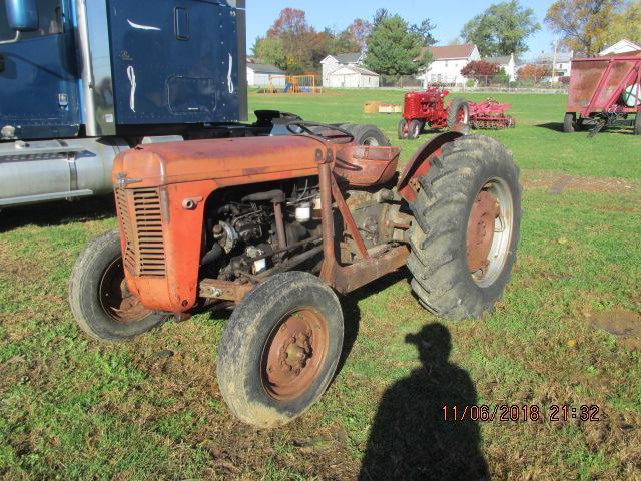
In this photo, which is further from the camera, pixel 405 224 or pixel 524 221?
pixel 524 221

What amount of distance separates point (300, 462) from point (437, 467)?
615 millimetres

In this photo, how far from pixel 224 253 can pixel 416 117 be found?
13.7m

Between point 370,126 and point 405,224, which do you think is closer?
point 405,224

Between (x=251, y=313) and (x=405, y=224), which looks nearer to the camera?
(x=251, y=313)

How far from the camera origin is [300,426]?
271cm

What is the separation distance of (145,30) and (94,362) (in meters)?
3.89

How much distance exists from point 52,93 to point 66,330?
334cm

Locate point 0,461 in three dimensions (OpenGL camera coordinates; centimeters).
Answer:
(-144, -100, -242)

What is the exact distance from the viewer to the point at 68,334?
11.9ft

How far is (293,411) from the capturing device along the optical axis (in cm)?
266

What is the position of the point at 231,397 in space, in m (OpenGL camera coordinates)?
(-0.40, -0.71, -2.43)

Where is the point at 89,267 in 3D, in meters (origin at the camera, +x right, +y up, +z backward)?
(-1.38, -0.16, -3.21)

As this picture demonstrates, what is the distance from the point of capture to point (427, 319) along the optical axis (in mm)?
3816

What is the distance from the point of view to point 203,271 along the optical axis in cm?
293

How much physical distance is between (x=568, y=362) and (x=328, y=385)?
58.2 inches

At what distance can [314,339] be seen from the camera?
2863 mm

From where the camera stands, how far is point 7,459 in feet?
7.97

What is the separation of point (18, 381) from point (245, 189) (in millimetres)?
1699

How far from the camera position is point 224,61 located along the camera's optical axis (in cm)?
648

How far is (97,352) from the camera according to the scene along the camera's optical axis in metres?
3.37

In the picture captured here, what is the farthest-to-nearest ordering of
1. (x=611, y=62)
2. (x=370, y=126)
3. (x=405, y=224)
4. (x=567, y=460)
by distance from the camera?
(x=611, y=62)
(x=370, y=126)
(x=405, y=224)
(x=567, y=460)

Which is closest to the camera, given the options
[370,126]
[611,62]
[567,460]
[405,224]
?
[567,460]
